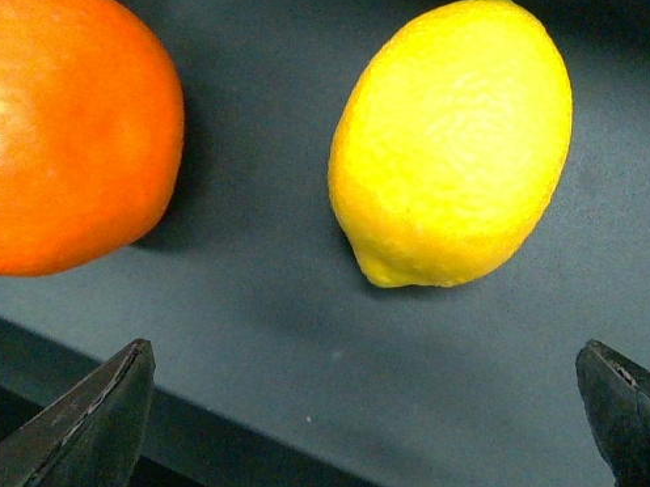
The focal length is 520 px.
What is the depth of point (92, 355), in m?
0.211
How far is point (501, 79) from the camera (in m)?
0.129
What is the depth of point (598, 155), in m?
0.182
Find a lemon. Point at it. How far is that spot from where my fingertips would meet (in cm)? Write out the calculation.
Where the fingertips would meet: at (359, 360), depth ≈ 10.0 cm
Lemon: at (451, 148), depth ≈ 12.8 cm
Forward = object depth - fingertip depth = 12.8 - 10.0 = 2.8 cm
Right of the fingertips ≈ 2.5 cm
Down from the fingertips ≈ -4.6 cm
Total distance = √(forward² + right² + down²) = √(2.8² + 2.5² + (-4.6)²) = 5.9 cm
